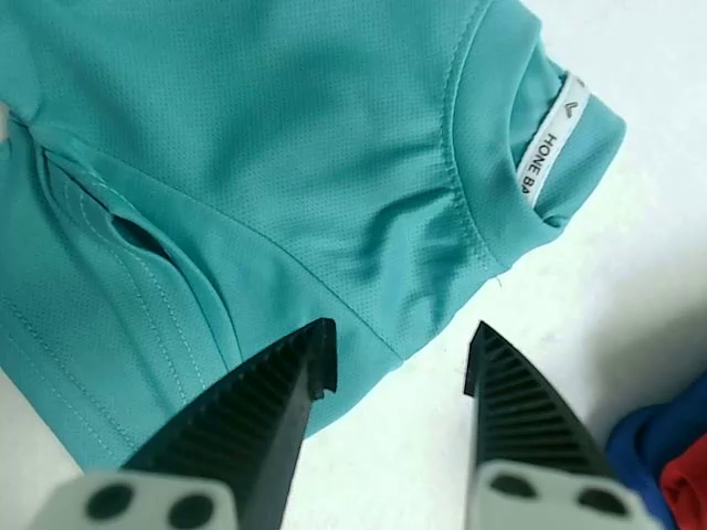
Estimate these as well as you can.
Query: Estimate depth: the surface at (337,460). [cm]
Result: 18.8 centimeters.
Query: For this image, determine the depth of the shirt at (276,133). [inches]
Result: 6.5 inches.
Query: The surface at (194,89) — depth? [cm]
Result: 16.2 centimeters.
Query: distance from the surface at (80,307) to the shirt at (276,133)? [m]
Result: 0.086 meters.
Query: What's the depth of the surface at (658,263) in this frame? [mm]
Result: 210 millimeters.
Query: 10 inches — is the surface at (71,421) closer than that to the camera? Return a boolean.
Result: True
